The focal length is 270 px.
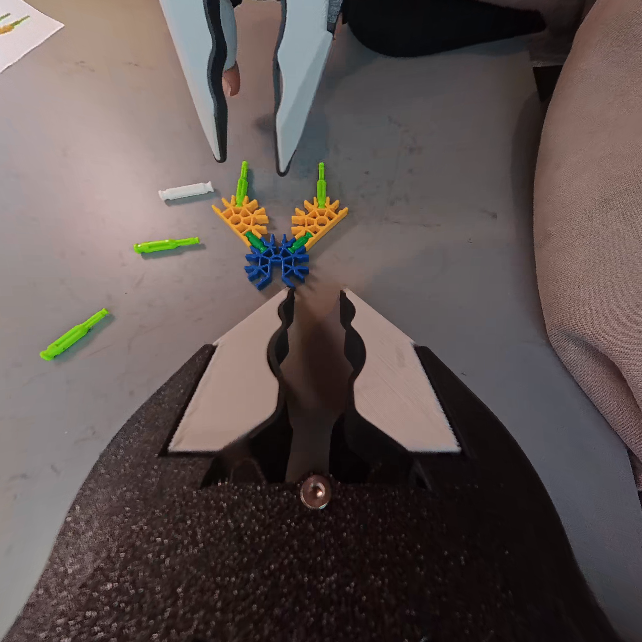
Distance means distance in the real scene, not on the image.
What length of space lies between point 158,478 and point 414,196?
0.635 feet

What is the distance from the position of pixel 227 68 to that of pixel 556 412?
0.904 feet

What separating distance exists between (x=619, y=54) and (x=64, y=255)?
1.046ft

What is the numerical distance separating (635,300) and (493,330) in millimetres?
55

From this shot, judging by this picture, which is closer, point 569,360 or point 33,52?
point 569,360

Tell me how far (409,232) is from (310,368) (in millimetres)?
106

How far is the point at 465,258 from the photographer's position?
16.6cm

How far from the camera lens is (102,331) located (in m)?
0.150

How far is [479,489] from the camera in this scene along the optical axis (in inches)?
2.21

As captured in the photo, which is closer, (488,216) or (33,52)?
(488,216)

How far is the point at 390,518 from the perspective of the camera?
0.159ft

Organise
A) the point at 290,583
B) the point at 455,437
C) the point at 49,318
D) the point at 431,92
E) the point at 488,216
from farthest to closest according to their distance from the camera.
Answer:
1. the point at 431,92
2. the point at 488,216
3. the point at 49,318
4. the point at 455,437
5. the point at 290,583

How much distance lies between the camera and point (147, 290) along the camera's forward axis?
0.158 meters

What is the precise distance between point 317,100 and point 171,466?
0.244 meters

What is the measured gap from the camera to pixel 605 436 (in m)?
0.138

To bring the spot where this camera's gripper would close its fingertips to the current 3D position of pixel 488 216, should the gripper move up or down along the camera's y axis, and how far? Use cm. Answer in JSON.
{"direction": "up", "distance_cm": 5.4}

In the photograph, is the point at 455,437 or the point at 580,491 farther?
the point at 580,491

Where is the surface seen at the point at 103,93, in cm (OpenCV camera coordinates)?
(-16.1, -16.8, 19.9)

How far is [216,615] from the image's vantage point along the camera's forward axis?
0.126 feet

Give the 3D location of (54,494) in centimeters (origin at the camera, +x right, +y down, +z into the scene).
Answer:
(-12.7, 8.2, 12.8)

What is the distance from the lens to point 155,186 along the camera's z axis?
0.178 metres

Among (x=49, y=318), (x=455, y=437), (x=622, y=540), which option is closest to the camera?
(x=455, y=437)

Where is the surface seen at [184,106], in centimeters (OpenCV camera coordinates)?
(-10.0, -15.8, 19.8)

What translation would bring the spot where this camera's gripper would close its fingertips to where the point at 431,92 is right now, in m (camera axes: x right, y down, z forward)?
(0.084, -0.159, 0.052)

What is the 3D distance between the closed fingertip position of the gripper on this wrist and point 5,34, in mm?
335

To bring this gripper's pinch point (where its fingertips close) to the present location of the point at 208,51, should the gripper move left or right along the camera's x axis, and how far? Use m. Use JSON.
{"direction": "left", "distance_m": 0.054}

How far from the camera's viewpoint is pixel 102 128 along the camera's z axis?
0.624 ft
